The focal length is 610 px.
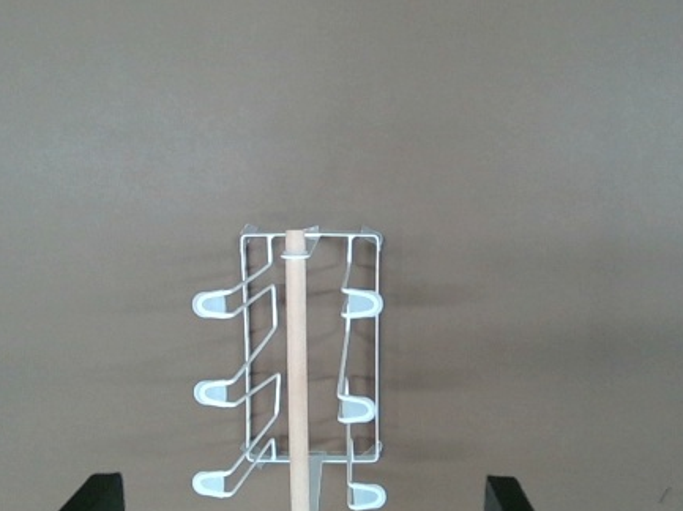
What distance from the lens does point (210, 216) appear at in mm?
588

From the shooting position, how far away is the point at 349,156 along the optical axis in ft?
1.904

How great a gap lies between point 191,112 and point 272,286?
0.180m

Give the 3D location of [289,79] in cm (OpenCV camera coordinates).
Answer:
(-4.8, -16.3, 57.4)

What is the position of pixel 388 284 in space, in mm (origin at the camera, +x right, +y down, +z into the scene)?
(46, 29, 592)

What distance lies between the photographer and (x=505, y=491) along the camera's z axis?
14.1 cm

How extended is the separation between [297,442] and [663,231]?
15.91 inches

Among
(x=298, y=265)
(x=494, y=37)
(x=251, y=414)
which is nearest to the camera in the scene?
(x=298, y=265)

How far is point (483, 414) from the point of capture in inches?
23.77

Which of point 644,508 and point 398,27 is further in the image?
point 644,508

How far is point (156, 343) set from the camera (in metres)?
0.601

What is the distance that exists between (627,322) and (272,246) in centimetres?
35.3

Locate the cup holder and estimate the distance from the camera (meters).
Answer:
(355, 409), 0.442 meters

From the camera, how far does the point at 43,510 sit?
2.038 ft

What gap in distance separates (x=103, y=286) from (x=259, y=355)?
0.548 feet

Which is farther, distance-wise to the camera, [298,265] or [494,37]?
[494,37]

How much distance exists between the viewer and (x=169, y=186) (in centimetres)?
58.6

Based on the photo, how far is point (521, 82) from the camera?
1.874 ft
